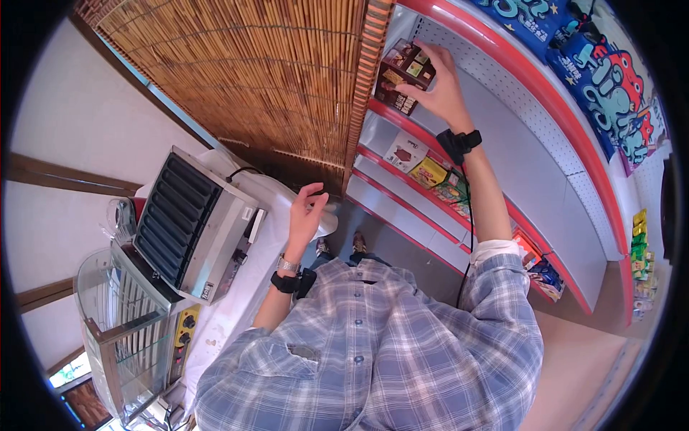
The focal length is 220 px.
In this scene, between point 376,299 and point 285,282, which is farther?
point 285,282

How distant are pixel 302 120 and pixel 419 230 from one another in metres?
1.19

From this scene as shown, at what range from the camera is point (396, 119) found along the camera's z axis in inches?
18.43

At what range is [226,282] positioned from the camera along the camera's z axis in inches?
22.06

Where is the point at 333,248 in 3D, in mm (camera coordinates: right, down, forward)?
(-53, 266, 1516)

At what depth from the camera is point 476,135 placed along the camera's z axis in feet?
1.02

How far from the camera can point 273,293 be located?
0.41 m

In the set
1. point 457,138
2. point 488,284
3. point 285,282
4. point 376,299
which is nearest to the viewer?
point 488,284

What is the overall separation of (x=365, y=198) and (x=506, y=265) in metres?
1.28

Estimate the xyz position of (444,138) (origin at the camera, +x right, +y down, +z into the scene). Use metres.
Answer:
(0.192, -0.132, 0.362)

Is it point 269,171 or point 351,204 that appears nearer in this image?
point 269,171

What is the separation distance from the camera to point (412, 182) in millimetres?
741

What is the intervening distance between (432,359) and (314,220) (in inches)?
12.71

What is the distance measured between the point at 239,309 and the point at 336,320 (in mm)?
468

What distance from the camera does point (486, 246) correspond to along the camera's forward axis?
0.32 m

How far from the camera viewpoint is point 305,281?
0.45 metres

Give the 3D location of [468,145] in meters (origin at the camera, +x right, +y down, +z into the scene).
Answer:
(0.211, -0.106, 0.310)

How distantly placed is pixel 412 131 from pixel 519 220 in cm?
35.6

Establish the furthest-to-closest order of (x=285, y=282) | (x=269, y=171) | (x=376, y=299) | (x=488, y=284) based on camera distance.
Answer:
1. (x=269, y=171)
2. (x=285, y=282)
3. (x=376, y=299)
4. (x=488, y=284)

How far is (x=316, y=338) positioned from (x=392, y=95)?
1.447 feet

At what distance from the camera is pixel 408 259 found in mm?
1647

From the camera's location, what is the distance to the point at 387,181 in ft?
3.34

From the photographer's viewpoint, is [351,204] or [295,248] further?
[351,204]
